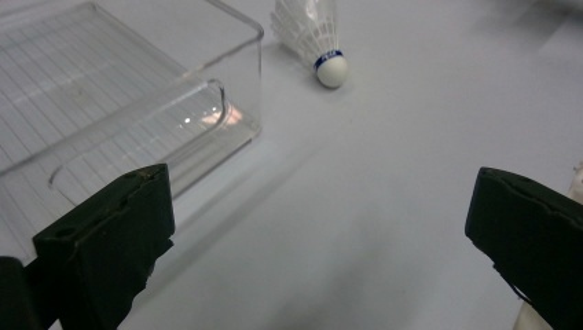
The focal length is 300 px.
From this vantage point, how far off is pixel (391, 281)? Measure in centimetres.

Depth: 16.7 centimetres.

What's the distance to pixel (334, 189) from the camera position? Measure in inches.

Around 7.8 inches.

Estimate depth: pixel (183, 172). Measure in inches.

7.7 inches from the camera.

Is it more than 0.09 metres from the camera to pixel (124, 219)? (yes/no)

no

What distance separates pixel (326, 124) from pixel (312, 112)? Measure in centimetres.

1.6 centimetres

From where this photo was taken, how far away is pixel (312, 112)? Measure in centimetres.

The camera is 23.8 centimetres from pixel (312, 112).

